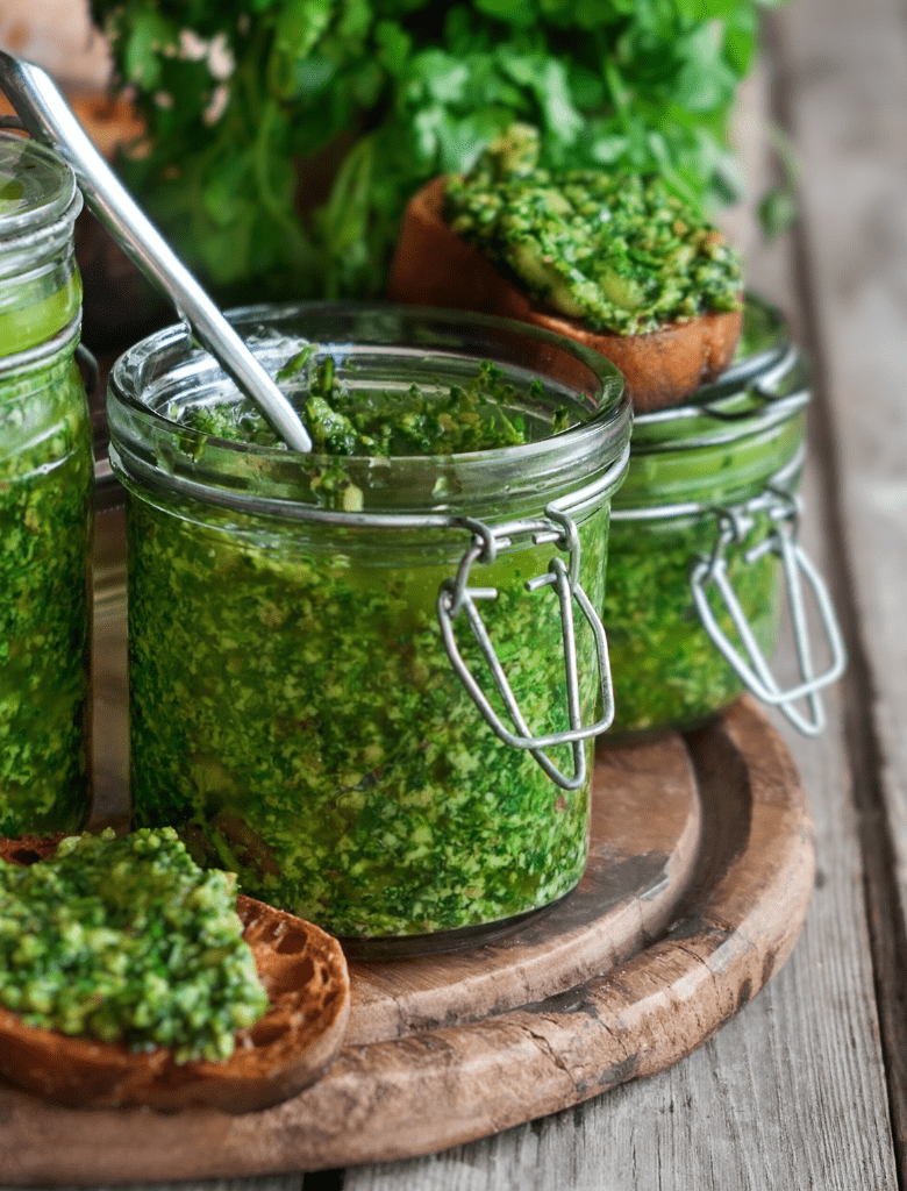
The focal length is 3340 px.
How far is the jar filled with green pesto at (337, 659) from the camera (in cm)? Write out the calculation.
Edges: (361, 302), (361, 941)
True size ≈ 11.7 cm
Size in pixels = 941 - 302 = 639 px
Distance from the camera = focal length * true size / size in pixels = 3340 * 11.7 / 639 = 61.2 cm
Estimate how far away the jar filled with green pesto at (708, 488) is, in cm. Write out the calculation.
Edges: (758, 297), (792, 723)
True size ≈ 8.9 cm
Size in pixels = sqrt((792 - 758)^2 + (723 - 297)^2) = 427 px
Distance from the camera = focal length * true size / size in pixels = 3340 * 8.9 / 427 = 69.6 cm
